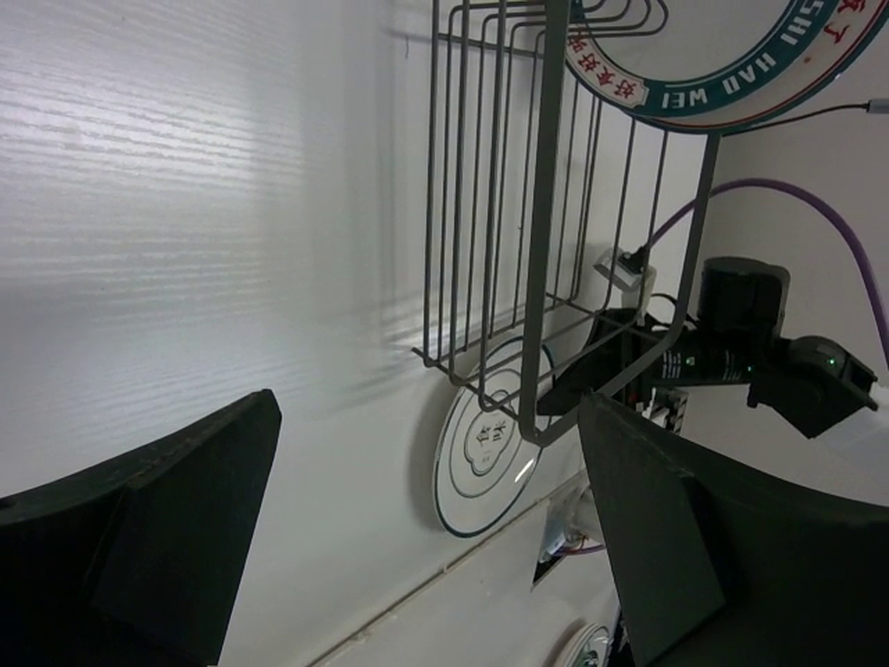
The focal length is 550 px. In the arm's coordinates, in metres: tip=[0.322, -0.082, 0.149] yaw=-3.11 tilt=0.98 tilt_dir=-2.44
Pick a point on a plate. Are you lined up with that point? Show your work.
Plate: pixel (486, 464)
Spot straight below the gripper: (180, 308)
Error right in the image ≈ 0.245 m
Error up in the image ≈ -0.203 m
Image right, in the arm's axes = (cos(yaw), sin(yaw)) = (cos(-3.11), sin(-3.11)) = (-1.000, -0.032)
Image up, in the arm's axes = (-sin(yaw), cos(yaw)) = (0.032, -1.000)
Move = error right × image right + error up × image up = 0.245 × (-1.000, -0.032) + (-0.203) × (0.032, -1.000) = (-0.251, 0.195) m
Goal = tip + move = (0.322, -0.082) + (-0.251, 0.195) = (0.071, 0.113) m
Length of the move = √((-0.251)² + 0.195²) = 0.318 m
Lined up (within 0.02 m)? 0.318 ≥ 0.02, so no
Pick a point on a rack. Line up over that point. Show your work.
Rack: pixel (510, 209)
Spot straight below the gripper: (180, 308)
Error right in the image ≈ 0.248 m
Error up in the image ≈ 0.021 m
Image right, in the arm's axes = (cos(yaw), sin(yaw)) = (cos(-3.11), sin(-3.11)) = (-1.000, -0.032)
Image up, in the arm's axes = (-sin(yaw), cos(yaw)) = (0.032, -1.000)
Move = error right × image right + error up × image up = 0.248 × (-1.000, -0.032) + 0.021 × (0.032, -1.000) = (-0.247, -0.029) m
Goal = tip + move = (0.322, -0.082) + (-0.247, -0.029) = (0.075, -0.111) m
Length of the move = √((-0.247)² + (-0.029)²) = 0.249 m
Lined up before moving (within 0.02 m)? 0.249 ≥ 0.02, so no
